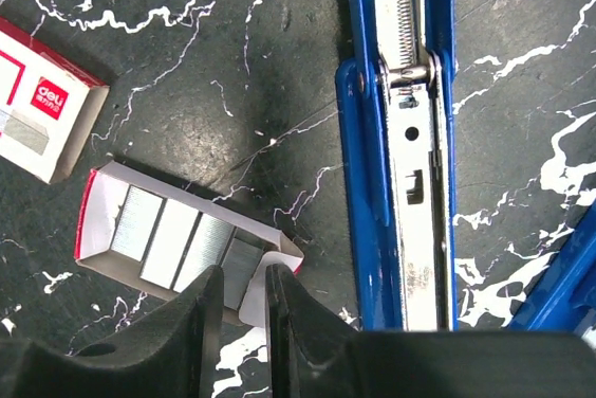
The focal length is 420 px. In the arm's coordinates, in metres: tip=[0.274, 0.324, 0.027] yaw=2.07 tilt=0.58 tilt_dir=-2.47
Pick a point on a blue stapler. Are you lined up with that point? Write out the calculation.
Blue stapler: at (394, 88)
Where the gripper would land: (246, 266)
Gap right in the picture ~ 0.043 m
Gap up in the picture ~ 0.063 m
Picture right, in the arm's axes = (cos(yaw), sin(yaw)) = (cos(2.07), sin(2.07)) = (-0.479, 0.878)
Picture up, in the arm's axes = (-sin(yaw), cos(yaw)) = (-0.878, -0.479)
Move = gap right * picture right + gap up * picture up = 0.043 * (-0.479, 0.878) + 0.063 * (-0.878, -0.479) = (-0.076, 0.008) m
Goal = tip + move = (0.274, 0.324) + (-0.076, 0.008) = (0.198, 0.332) m
Length of the move = sqrt((-0.076)**2 + 0.008**2) = 0.076 m
Lined up (within 0.02 m)? 0.076 >= 0.02, so no
